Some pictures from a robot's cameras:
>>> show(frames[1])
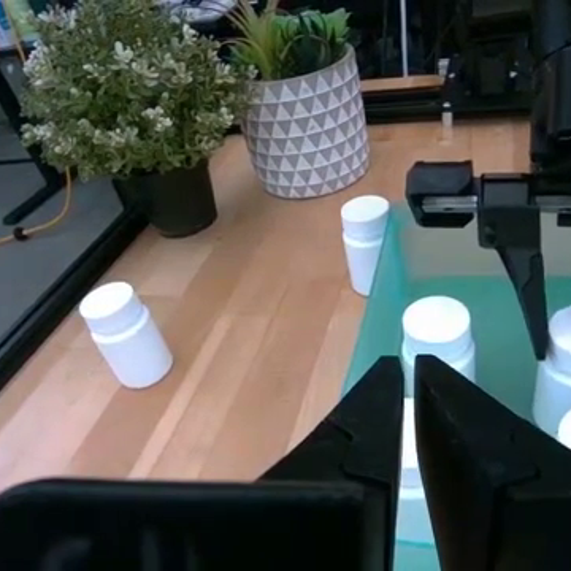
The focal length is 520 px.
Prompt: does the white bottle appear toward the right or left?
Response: Left

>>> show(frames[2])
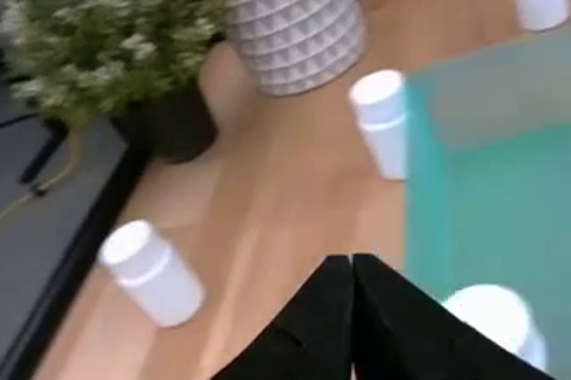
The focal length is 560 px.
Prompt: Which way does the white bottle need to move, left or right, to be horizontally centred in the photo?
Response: Right

